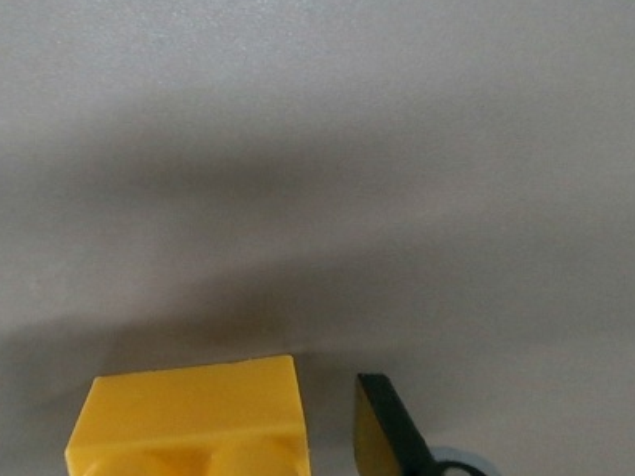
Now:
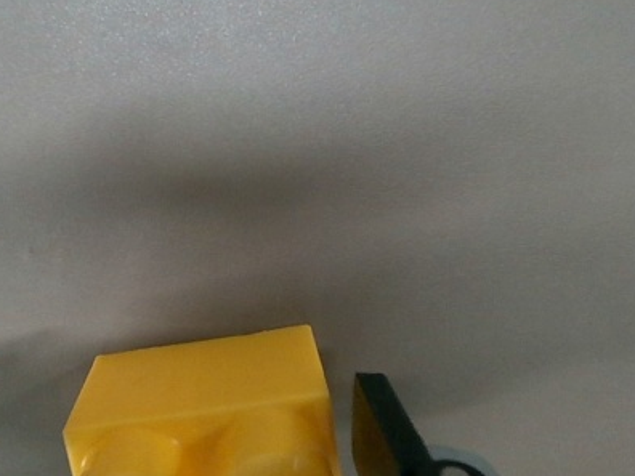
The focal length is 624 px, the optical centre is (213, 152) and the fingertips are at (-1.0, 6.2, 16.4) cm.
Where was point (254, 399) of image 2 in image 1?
[237, 428]
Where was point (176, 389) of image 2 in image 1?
[168, 414]
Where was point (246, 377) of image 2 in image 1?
[231, 405]
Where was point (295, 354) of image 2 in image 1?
[277, 386]
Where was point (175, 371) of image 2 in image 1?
[168, 396]
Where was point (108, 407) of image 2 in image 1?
[106, 429]
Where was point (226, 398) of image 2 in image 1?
[214, 425]
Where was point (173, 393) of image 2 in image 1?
[166, 417]
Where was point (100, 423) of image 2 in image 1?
[98, 444]
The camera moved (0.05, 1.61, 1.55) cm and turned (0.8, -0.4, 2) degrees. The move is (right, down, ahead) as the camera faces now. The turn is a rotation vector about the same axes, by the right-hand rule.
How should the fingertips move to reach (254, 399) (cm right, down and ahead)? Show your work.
Match in image 1: (237, 428)
Lens distortion: small
Corrected for the turn = (237, 428) rotated by (-0.8, 0.4, -2) degrees = (251, 437)
Parallax in y = 437 - 399 = 38 px
Pixels from centre = 437 - 152 = 285 px
Depth = (focal length × move down - pixels from centre × move ahead) / parallax = (624 × 1.61 - 285 × 1.55) / 38 = (1004.64 - 441.75) / 38 = 562.89 / 38 = 14.8 cm
Right of the camera = (x - centre x) × depth / focal length = (254 - 213) × 14.8 / 624 = 1.0 cm
Down from the camera = (y - centre y) × depth / focal length = (399 - 152) × 14.8 / 624 = 5.9 cm
Offset = (right, down, depth) - fingertips = (1.0, 5.9, 14.8) - (-1.0, 6.2, 16.4) = (2.0, -0.3, -1.6) cm
If I closed now, would that point be between the fingertips? maybe
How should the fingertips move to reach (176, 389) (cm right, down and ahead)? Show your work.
Match in image 1: (168, 414)
Lens distortion: small
Corrected for the turn = (168, 414) rotated by (-0.8, 0.4, -2) degrees = (181, 426)
Parallax in y = 426 - 389 = 37 px
Pixels from centre = 426 - 152 = 274 px
Depth = (focal length × move down - pixels from centre × move ahead) / parallax = (624 × 1.61 - 274 × 1.55) / 37 = (1004.64 - 424.7) / 37 = 579.94 / 37 = 15.7 cm
Right of the camera = (x - centre x) × depth / focal length = (176 - 213) × 15.7 / 624 = -0.9 cm
Down from the camera = (y - centre y) × depth / focal length = (389 - 152) × 15.7 / 624 = 6.0 cm
Offset = (right, down, depth) - fingertips = (-0.9, 6.0, 15.7) - (-1.0, 6.2, 16.4) = (0.1, -0.2, -0.7) cm
If I closed now, would that point be between the fingertips? yes
